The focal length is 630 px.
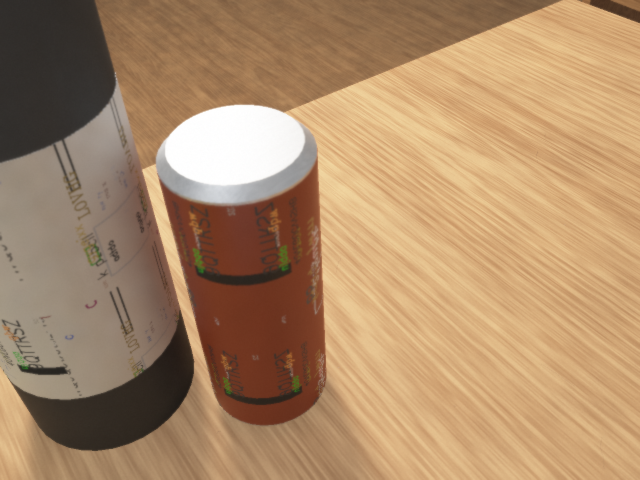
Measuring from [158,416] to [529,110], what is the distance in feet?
1.108

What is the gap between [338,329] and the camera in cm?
31.7

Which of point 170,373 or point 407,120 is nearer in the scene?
point 170,373

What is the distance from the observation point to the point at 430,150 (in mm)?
427

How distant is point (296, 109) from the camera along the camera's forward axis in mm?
471

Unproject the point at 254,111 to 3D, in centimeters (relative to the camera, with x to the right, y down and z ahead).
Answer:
(-2.3, -4.4, 21.8)

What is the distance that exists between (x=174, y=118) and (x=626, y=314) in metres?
1.565

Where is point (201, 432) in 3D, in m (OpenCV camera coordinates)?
(-0.052, 0.085, 0.277)

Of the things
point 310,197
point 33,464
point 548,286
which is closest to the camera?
point 310,197

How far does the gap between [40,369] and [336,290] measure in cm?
15.4

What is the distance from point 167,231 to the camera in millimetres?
375

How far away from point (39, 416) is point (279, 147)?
15.8 centimetres

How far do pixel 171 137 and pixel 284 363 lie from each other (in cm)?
9.7

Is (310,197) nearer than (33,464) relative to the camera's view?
Yes

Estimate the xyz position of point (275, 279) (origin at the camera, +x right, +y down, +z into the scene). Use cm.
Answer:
(-1.5, 1.3, 21.4)

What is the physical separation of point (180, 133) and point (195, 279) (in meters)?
0.050

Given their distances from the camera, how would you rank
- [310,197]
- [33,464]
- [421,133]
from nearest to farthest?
[310,197] → [33,464] → [421,133]

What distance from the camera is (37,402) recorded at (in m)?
0.251

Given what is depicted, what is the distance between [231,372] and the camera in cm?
25.0

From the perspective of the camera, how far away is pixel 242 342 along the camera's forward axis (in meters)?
0.234

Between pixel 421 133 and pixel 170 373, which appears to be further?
pixel 421 133

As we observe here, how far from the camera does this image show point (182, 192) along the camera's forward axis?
191 mm

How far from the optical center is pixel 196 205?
0.191 meters
